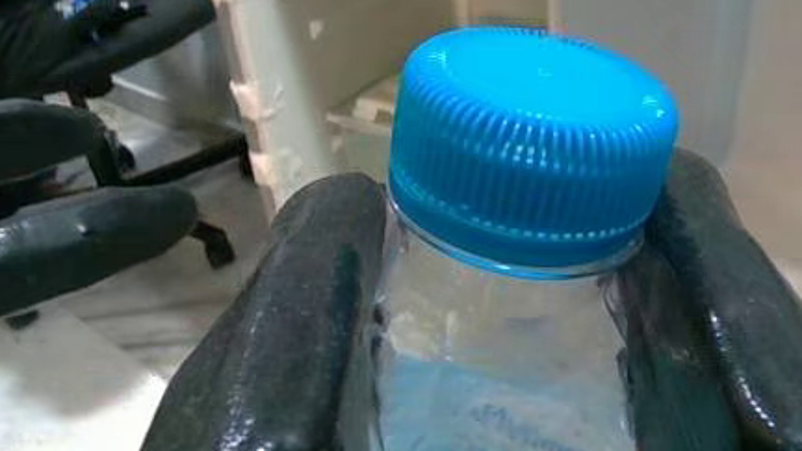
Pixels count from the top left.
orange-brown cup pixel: not found
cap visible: yes
